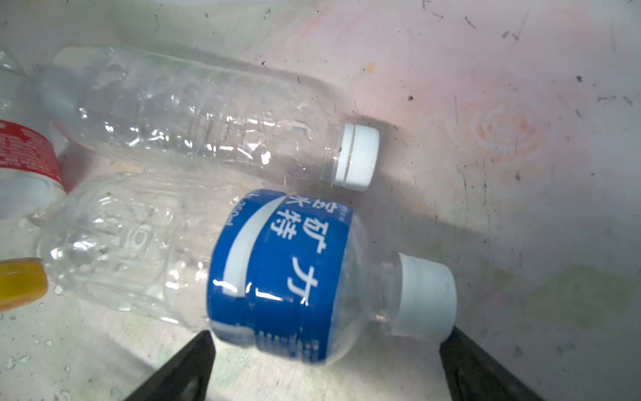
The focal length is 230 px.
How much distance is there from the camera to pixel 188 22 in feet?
0.583

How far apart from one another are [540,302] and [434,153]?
3.64 inches

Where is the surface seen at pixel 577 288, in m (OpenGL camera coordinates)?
(0.135, -0.043, -0.117)

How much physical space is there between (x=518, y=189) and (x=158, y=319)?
22.7 centimetres

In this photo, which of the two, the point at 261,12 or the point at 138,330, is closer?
the point at 138,330

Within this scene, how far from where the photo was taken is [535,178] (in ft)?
0.422

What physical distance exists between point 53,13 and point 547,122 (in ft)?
1.207

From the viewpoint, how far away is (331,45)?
0.159 m

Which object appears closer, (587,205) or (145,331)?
(587,205)

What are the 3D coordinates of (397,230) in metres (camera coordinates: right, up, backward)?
(0.045, -0.017, -0.133)

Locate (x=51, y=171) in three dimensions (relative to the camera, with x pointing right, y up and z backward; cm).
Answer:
(-16.9, 1.7, -14.9)

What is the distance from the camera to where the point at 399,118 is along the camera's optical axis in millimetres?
144

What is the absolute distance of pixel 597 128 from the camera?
12.9 cm

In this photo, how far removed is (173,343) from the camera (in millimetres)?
140

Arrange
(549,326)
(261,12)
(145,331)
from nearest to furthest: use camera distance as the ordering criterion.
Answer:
(549,326)
(145,331)
(261,12)

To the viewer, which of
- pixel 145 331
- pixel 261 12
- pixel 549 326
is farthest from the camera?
pixel 261 12

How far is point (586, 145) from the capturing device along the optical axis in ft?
0.420

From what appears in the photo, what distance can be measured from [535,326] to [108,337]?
25.1 centimetres

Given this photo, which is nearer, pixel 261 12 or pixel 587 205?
pixel 587 205

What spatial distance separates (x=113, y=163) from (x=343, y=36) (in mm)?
179

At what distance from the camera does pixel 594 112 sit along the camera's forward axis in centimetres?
13.0

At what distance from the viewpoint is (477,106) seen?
13.9 cm
